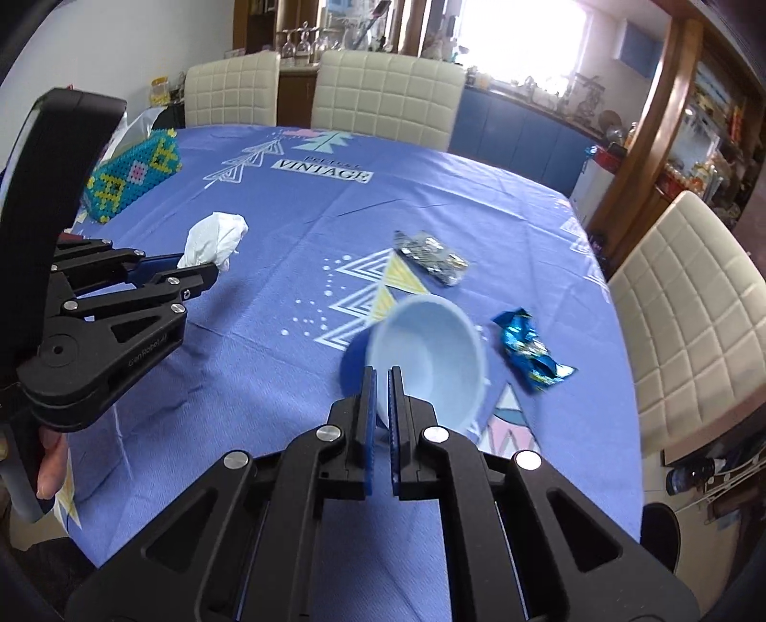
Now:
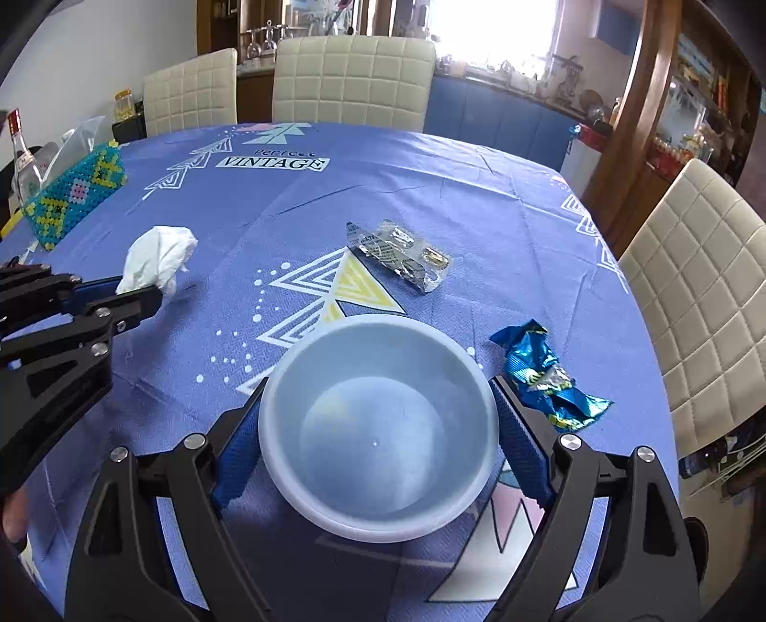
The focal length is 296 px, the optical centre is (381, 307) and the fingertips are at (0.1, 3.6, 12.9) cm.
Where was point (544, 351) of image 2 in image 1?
[527, 329]
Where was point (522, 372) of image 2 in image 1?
[512, 342]
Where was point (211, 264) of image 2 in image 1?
[284, 250]
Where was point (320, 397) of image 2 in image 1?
[384, 349]
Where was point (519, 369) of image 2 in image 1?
[511, 341]
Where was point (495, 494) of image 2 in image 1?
[491, 423]
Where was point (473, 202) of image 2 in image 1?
[488, 219]
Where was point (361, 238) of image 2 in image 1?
[405, 243]
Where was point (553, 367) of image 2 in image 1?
[533, 340]
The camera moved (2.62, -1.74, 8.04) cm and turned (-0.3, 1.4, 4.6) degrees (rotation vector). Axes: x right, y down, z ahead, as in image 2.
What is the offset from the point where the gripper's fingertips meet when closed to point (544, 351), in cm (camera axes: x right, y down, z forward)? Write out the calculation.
In image 1: (527, 329)
Lens distortion: too large to triangulate
Depth ≈ 14.6 cm
Right of the camera ≈ 9.0 cm
Down from the camera ≈ 2.5 cm
From the fingertips = (right, down, depth) − fingertips = (9.0, 2.5, 14.6) − (0.1, 3.6, 12.9) = (8.9, -1.1, 1.7) cm
Between the fingers? no
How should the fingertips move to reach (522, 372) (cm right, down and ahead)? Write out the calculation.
In image 1: (512, 342)
Lens distortion: too large to triangulate
Depth ≈ 15.1 cm
Right of the camera ≈ 7.9 cm
Down from the camera ≈ 3.6 cm
From the fingertips = (right, down, depth) − fingertips = (7.9, 3.6, 15.1) − (0.1, 3.6, 12.9) = (7.8, 0.0, 2.2) cm
Between the fingers? no
